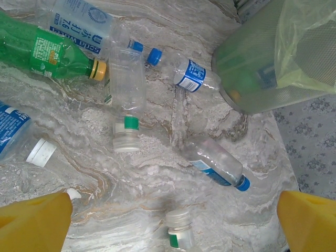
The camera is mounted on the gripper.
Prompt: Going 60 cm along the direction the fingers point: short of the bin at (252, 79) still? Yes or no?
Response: no

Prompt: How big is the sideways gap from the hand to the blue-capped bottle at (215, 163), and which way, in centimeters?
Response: 7.7 cm to the right

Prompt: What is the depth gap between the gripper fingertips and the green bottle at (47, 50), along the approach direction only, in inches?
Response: 8.1 in

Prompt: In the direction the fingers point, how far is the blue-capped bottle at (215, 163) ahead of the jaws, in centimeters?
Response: 23.9 cm

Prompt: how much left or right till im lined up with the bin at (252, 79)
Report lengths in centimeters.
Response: 16.8 cm to the right

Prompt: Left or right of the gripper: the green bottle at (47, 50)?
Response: left

